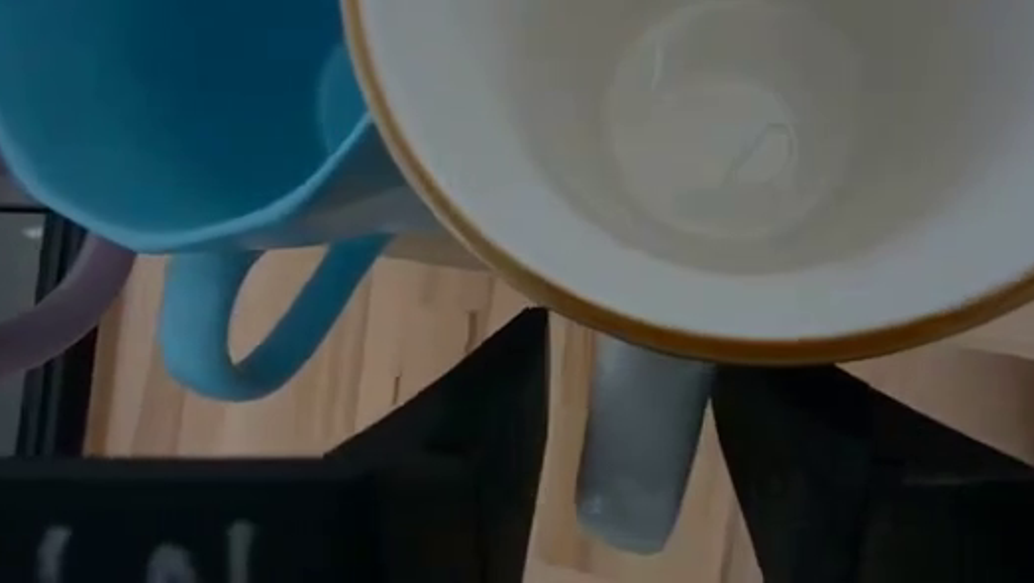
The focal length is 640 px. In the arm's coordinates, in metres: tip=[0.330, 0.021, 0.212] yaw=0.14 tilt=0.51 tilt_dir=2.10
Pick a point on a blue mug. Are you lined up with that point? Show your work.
Blue mug: pixel (141, 68)
Spot straight below the gripper: (639, 345)
Error right in the image ≈ -0.100 m
Error up in the image ≈ 0.055 m
Image right, in the arm's axes = (cos(yaw), sin(yaw)) = (cos(0.14), sin(0.14)) = (0.990, 0.140)
Image up, in the arm's axes = (-sin(yaw), cos(yaw)) = (-0.140, 0.990)
Move = error right × image right + error up × image up = -0.100 × (0.990, 0.140) + 0.055 × (-0.140, 0.990) = (-0.107, 0.040) m
Target = tip + move = (0.330, 0.021) + (-0.107, 0.040) = (0.223, 0.061) m
Distance to move = √((-0.107)² + 0.040²) = 0.114 m
Lined up (within 0.02 m)? 0.114 ≥ 0.02, so no
